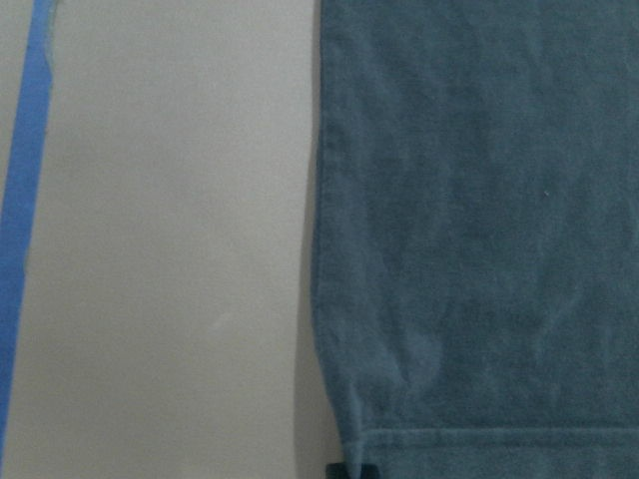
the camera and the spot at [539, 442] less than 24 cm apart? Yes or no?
Yes.

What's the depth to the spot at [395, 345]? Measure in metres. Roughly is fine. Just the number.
0.17

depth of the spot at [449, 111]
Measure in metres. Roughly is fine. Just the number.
0.18

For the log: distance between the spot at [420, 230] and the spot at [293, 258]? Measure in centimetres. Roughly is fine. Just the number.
5

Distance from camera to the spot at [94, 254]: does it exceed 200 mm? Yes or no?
No.

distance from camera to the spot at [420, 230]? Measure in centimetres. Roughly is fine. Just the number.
17

